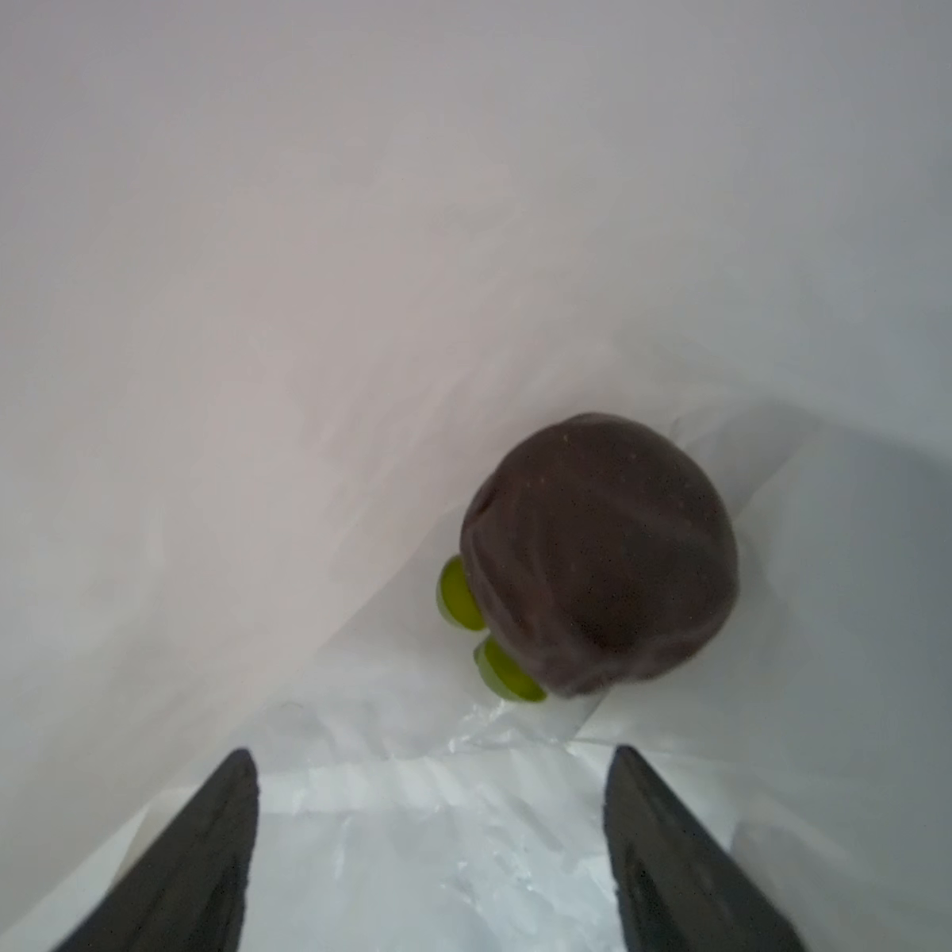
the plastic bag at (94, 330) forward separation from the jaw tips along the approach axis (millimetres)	226
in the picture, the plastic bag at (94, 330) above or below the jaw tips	above
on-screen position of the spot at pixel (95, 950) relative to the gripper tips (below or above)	below
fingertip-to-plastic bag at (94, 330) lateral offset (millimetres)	left: 177
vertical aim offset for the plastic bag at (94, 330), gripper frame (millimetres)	up: 21
